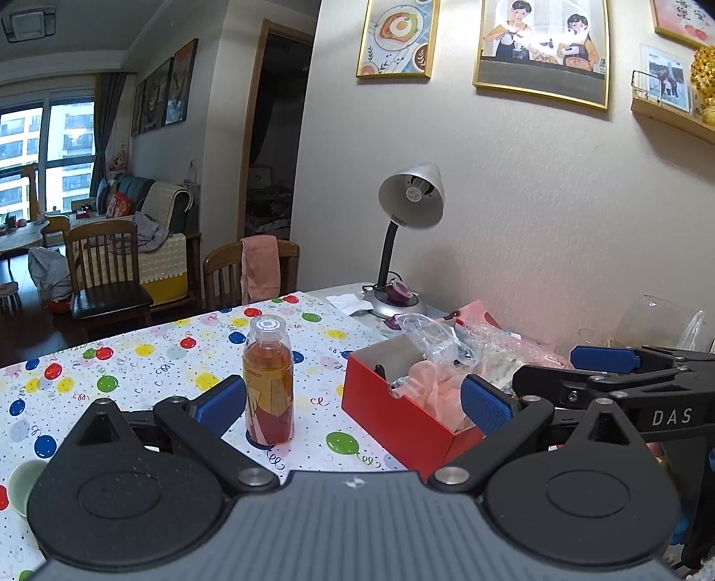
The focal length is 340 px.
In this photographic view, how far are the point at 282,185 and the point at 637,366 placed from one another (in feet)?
13.602

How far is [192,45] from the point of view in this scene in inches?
67.40

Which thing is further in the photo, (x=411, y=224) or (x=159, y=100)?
(x=159, y=100)

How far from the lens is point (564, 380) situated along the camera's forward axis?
131mm

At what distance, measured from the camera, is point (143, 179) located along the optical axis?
245.7cm

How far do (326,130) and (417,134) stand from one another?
389 millimetres

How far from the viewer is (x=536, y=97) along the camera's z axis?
0.635 metres

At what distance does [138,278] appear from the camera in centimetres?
156.1

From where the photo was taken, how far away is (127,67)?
8.397 ft

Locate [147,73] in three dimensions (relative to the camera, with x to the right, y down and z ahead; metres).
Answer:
(-2.233, -2.397, 2.484)

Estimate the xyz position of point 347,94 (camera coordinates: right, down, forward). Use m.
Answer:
(-0.022, -0.702, 1.015)

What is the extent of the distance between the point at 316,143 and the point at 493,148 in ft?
2.205

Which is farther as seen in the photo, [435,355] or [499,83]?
[499,83]

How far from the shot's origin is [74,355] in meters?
0.473

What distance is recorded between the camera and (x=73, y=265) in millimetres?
1260

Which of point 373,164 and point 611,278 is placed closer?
point 611,278

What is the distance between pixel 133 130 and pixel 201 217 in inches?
95.93

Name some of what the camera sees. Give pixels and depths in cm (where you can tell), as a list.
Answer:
- clear plastic bag (431, 333)
- green cup (22, 484)
- desk lamp (412, 205): 66.4 cm
- red box (402, 413): 39.9 cm
